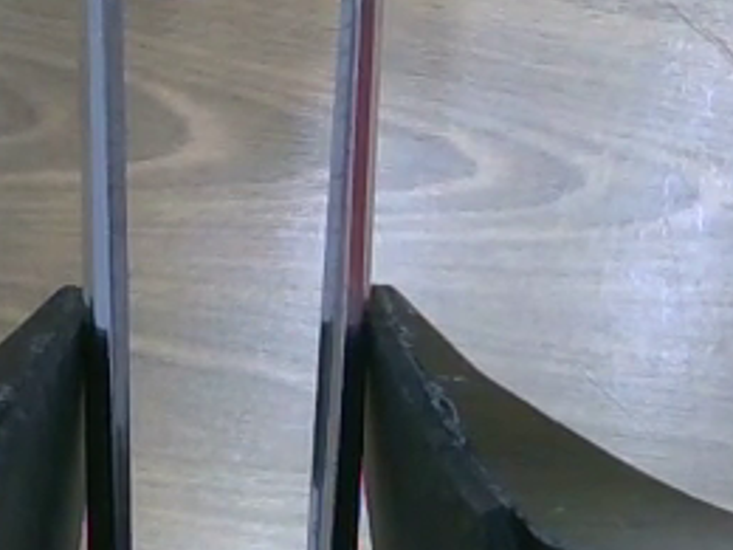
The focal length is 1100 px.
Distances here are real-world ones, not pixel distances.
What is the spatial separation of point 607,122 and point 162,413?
124 mm

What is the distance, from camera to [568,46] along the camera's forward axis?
9.20 inches

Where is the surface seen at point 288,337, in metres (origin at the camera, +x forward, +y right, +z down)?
(0.260, -0.019, 0.014)

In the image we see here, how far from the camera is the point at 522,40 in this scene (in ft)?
0.764

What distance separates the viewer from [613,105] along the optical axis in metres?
0.240

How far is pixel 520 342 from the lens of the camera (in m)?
0.263

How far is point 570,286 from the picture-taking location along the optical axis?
0.257 m

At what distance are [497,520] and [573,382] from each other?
7.68 inches

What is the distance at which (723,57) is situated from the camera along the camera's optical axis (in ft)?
0.775

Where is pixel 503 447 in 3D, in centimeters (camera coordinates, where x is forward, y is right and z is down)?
(9.5, 1.1, 1.4)

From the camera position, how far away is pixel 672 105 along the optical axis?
0.240m

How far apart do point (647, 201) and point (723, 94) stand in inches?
1.09

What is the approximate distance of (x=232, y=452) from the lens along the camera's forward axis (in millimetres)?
273

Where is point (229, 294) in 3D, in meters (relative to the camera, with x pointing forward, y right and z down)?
(0.255, -0.032, 0.004)

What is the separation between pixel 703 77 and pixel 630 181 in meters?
0.027

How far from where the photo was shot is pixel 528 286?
25.7 cm
